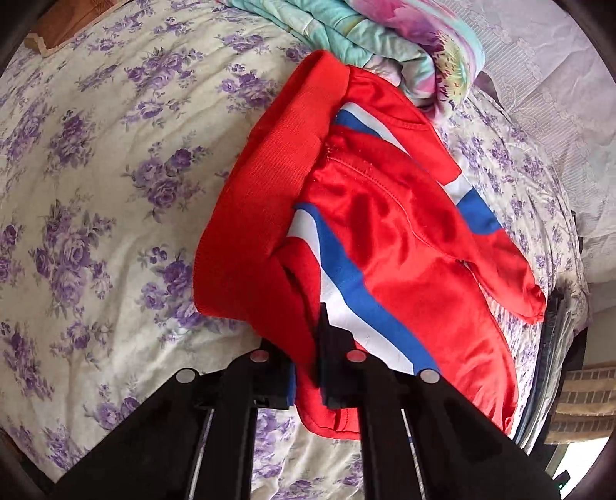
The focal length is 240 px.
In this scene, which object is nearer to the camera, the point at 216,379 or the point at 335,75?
the point at 216,379

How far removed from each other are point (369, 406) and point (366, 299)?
0.105 m

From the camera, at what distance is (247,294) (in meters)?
0.107

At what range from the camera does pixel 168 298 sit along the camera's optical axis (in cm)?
11.8

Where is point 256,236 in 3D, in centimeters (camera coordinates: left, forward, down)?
(2.5, 11.6, -0.8)

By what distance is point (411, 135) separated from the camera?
19.4 cm

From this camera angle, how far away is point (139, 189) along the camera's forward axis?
0.121m

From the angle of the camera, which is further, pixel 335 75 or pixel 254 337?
pixel 335 75

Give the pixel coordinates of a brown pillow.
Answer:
[57,23]

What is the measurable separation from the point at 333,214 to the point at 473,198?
0.776 feet

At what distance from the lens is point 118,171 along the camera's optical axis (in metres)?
0.114

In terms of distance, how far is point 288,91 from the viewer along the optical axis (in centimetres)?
15.4

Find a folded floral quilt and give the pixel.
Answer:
(385, 34)

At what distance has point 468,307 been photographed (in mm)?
216

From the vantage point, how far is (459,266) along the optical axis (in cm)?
21.3

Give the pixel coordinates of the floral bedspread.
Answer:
[77, 192]

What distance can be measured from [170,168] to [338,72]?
157 millimetres

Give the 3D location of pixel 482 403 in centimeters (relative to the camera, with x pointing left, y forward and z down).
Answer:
(-25.2, 21.2, 21.6)

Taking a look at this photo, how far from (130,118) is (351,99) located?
179 mm
